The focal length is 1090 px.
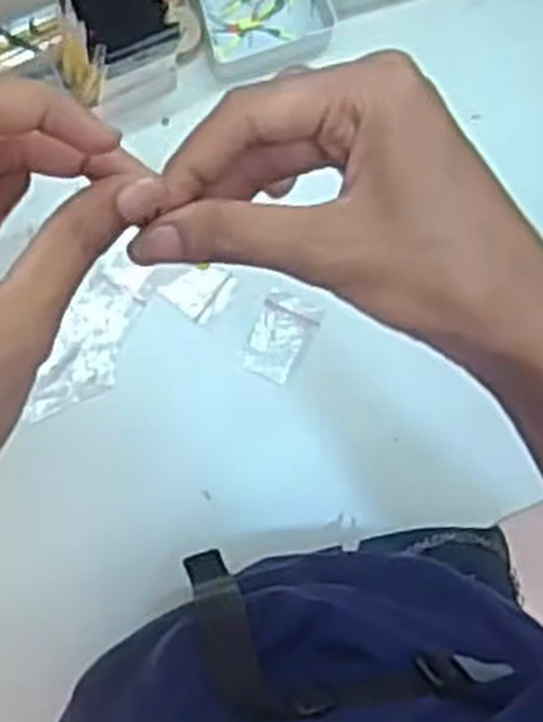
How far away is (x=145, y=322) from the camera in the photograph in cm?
72.5

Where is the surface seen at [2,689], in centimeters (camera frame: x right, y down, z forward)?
(-17.5, 21.4, 68.5)

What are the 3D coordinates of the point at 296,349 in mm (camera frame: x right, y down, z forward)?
(16, -7, 724)

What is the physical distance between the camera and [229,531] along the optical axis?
723mm

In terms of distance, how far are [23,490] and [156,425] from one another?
3.84 inches

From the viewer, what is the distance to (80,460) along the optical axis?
71.5cm

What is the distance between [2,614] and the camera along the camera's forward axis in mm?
692

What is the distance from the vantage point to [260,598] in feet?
1.742

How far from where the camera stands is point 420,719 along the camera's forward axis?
43.9 centimetres

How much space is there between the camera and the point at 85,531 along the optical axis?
28.06 inches

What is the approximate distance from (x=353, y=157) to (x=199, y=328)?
0.403 metres

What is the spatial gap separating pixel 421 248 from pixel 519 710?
212 mm

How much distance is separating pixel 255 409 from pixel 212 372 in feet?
0.124

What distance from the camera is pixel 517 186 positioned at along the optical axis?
0.760 metres

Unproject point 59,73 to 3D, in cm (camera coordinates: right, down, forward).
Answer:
(-13.9, -18.8, 71.4)

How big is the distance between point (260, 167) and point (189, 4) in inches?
16.51

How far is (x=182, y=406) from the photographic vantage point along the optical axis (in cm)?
72.6
